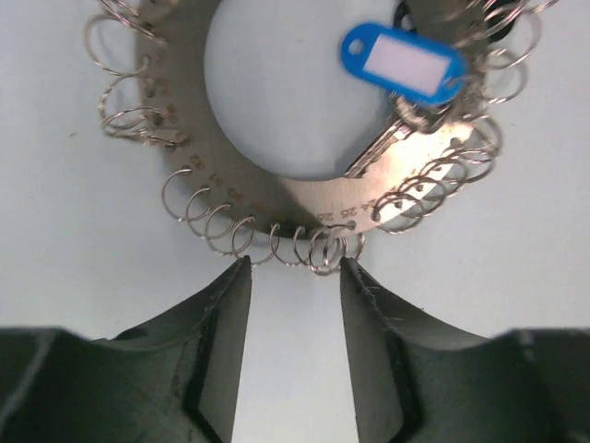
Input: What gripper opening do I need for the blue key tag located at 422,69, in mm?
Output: 22 millimetres.
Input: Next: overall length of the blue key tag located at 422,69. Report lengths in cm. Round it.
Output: 5 centimetres.
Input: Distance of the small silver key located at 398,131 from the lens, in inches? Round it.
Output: 5 inches.
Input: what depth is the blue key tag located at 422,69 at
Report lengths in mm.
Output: 127 millimetres.
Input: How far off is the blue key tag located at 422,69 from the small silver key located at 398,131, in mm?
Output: 22 millimetres.
